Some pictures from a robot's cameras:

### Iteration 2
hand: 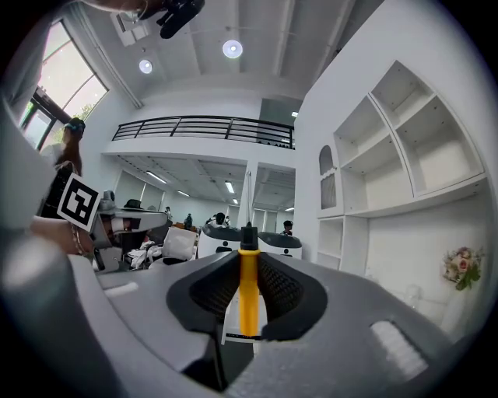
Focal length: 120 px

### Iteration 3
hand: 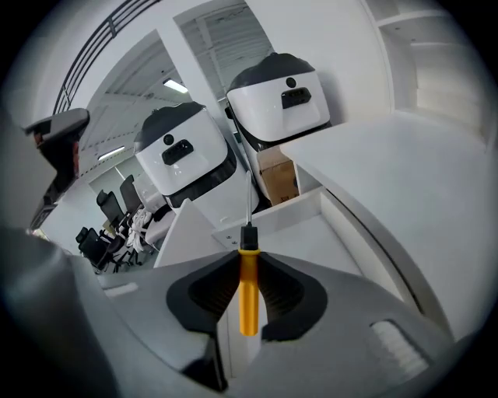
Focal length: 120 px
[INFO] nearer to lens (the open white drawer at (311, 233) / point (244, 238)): point (244, 238)
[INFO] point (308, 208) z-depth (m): 0.27
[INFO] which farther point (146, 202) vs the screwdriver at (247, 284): point (146, 202)
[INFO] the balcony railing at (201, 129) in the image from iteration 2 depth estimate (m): 2.51
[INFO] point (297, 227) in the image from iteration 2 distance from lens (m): 1.71
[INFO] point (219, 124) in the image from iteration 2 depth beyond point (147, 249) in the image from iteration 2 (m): 1.39
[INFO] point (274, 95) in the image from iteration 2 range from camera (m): 2.81
